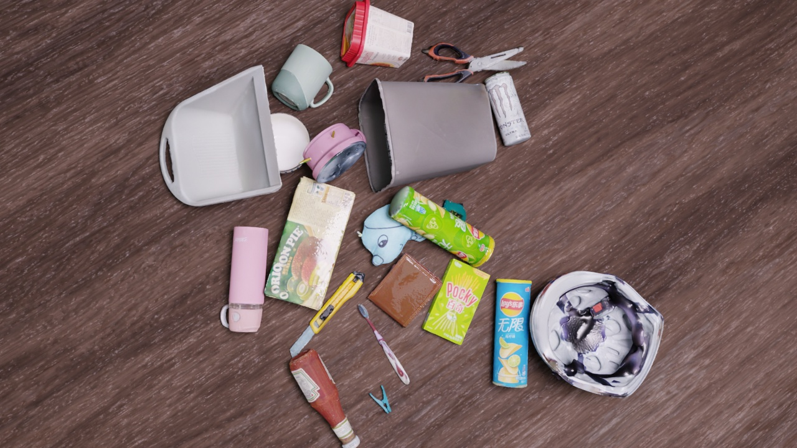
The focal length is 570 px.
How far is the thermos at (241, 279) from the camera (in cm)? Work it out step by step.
Edge pixels: (254, 227), (239, 332)
Physical size across the line of sight ≈ 20.4 cm
Size in pixels = sqrt((254 - 239)^2 + (332 - 227)^2) = 106 px
Depth = focal length * physical size / size in pixels = 570 * 20.4 / 106 = 109.7 cm
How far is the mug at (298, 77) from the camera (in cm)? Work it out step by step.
Edge pixels: (322, 55), (287, 106)
Physical size across the line of sight ≈ 12.3 cm
Size in pixels = sqrt((322 - 287)^2 + (106 - 55)^2) = 62 px
Depth = focal length * physical size / size in pixels = 570 * 12.3 / 62 = 113.1 cm
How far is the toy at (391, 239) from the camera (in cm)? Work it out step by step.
Edge pixels: (373, 264), (418, 234)
Physical size across the line of sight ≈ 11.0 cm
Size in pixels = sqrt((418 - 373)^2 + (264 - 234)^2) = 54 px
Depth = focal length * physical size / size in pixels = 570 * 11.0 / 54 = 116.1 cm
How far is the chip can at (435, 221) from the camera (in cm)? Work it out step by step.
Edge pixels: (393, 198), (490, 256)
Physical size across the line of sight ≈ 22.3 cm
Size in pixels = sqrt((490 - 393)^2 + (256 - 198)^2) = 113 px
Depth = focal length * physical size / size in pixels = 570 * 22.3 / 113 = 112.5 cm
